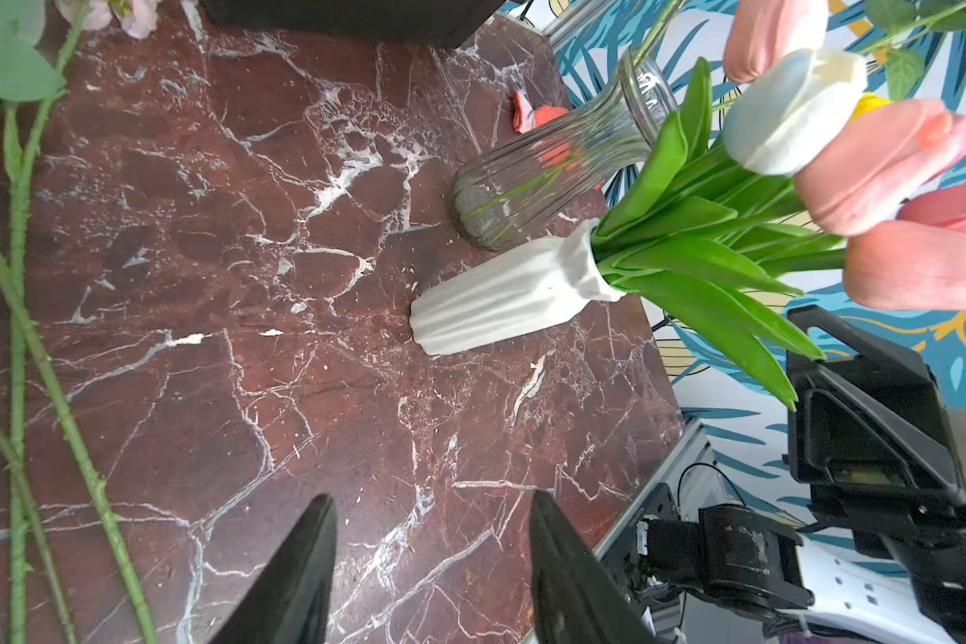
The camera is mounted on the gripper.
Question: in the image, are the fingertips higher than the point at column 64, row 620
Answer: yes

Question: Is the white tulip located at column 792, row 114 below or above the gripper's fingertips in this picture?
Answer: above

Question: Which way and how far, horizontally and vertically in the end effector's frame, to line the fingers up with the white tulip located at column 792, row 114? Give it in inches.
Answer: right by 4.9; up by 2.8

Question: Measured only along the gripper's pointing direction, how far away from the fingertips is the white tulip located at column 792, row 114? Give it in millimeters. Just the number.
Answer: 87

